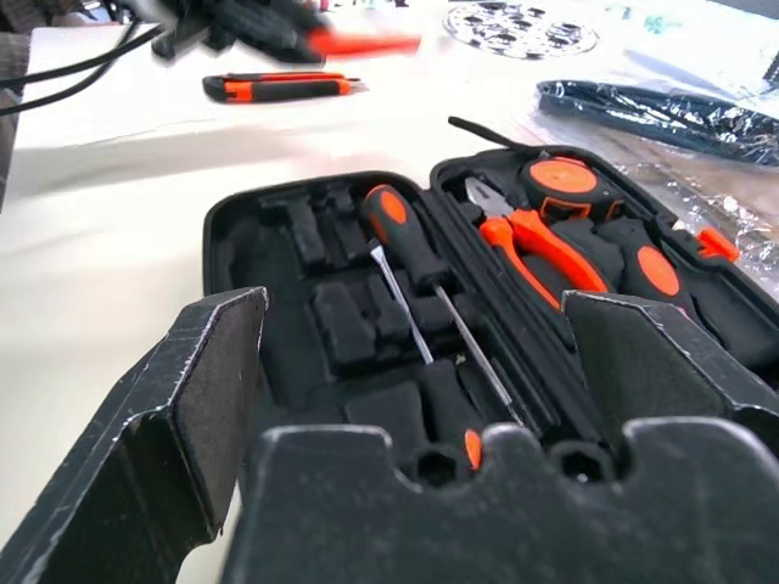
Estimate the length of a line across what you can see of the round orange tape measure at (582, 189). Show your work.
Physical span ≈ 6.4 cm
Opposite edges: (524, 187), (618, 191)
Apparent span = √((618 - 524)² + (191 - 187)²) = 94 px
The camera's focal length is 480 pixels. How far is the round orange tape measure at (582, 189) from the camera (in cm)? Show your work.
Depth = focal length × physical span / apparent span = 480 × 6.4 / 94 = 32.7 cm
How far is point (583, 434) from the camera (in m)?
0.20
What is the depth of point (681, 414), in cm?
6.4
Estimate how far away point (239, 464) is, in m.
0.08
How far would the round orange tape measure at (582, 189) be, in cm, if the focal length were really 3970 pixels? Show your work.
Depth = focal length × physical span / apparent span = 3970 × 6.4 / 94 = 270.3 cm
